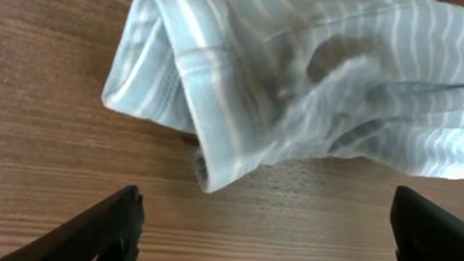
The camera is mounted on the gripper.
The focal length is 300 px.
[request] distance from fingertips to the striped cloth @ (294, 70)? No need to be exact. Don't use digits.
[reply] six centimetres
